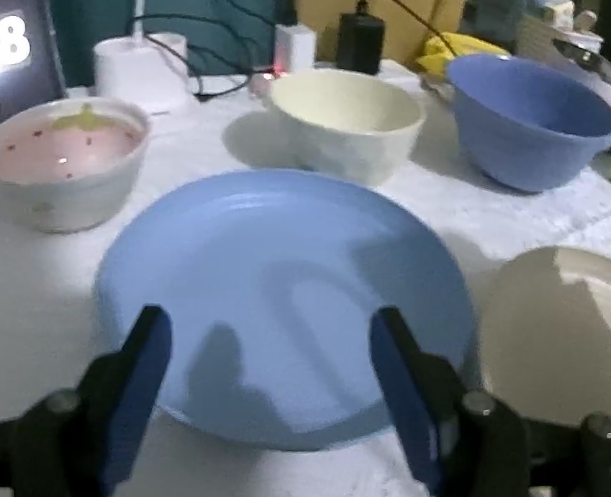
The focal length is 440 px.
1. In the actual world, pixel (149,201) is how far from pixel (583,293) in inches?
Somewhere around 12.1 in.
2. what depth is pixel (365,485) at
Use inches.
It's roughly 6.8 in from the lens.
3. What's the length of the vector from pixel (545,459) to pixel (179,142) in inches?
Best guess: 14.1 in.
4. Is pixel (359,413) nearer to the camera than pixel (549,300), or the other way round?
Going with pixel (359,413).
